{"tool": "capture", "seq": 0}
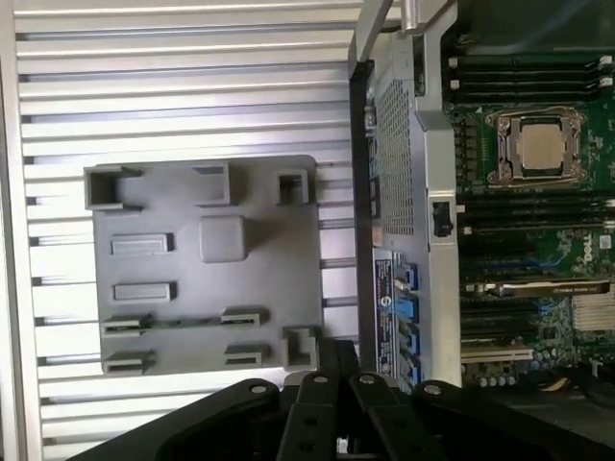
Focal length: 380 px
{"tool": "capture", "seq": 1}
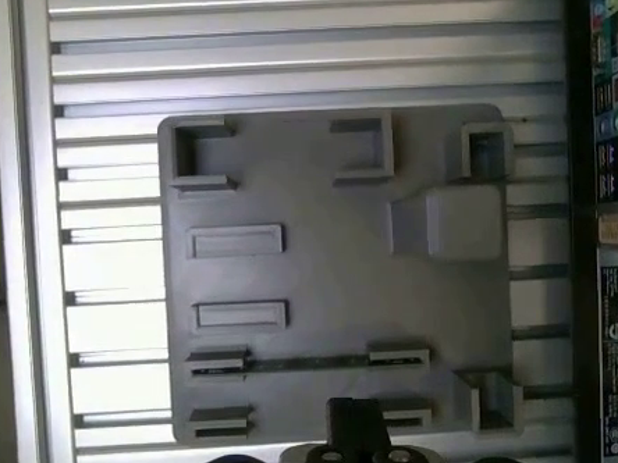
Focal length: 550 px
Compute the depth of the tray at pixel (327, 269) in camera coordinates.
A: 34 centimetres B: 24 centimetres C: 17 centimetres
A
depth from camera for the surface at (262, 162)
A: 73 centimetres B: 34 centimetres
B
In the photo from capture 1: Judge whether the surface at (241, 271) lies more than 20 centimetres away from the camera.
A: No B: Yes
B
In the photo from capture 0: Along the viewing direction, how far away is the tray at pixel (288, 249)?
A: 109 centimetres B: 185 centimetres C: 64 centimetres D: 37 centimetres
D
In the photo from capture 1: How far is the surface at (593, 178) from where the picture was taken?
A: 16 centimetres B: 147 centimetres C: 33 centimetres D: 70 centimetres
C
